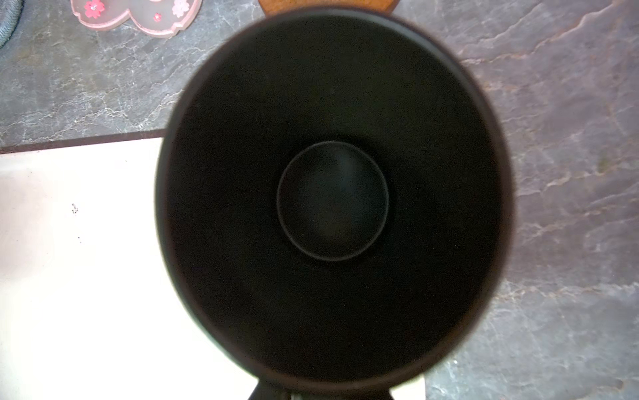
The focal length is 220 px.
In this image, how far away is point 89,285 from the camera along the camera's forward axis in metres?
0.173

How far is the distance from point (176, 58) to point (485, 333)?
277 millimetres

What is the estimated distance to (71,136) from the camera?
0.185 metres

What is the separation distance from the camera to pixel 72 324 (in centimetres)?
17.3

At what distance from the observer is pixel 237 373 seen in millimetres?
153

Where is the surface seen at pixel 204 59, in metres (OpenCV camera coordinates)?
(-0.084, -0.096, 0.170)

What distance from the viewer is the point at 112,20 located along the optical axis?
0.596 ft

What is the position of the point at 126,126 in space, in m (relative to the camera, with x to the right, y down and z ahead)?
(-0.149, -0.052, 0.178)

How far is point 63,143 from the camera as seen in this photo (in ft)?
0.610

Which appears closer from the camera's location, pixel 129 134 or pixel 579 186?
pixel 579 186

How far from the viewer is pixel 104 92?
182mm

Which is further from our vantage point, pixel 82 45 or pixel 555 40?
pixel 82 45

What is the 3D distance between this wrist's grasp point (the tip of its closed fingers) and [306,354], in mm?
38

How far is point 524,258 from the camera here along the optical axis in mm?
133

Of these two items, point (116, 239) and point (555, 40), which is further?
point (116, 239)

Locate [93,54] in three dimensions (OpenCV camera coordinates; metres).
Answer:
(-0.184, -0.109, 0.185)

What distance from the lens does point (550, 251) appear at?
0.131 metres

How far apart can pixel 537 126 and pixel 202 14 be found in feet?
0.793

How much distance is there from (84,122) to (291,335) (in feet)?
0.776

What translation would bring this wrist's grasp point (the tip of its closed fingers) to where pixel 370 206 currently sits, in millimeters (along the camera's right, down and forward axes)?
(33, -45, 40)

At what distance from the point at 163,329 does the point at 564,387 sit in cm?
25.4

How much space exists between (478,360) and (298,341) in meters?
0.135

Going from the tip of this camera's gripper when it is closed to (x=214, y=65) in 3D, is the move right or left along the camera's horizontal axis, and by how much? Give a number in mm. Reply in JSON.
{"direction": "left", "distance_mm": 25}

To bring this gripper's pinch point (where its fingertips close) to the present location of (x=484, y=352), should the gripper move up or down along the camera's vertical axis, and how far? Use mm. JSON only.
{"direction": "down", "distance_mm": 37}

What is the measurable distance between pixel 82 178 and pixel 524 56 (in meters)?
0.321
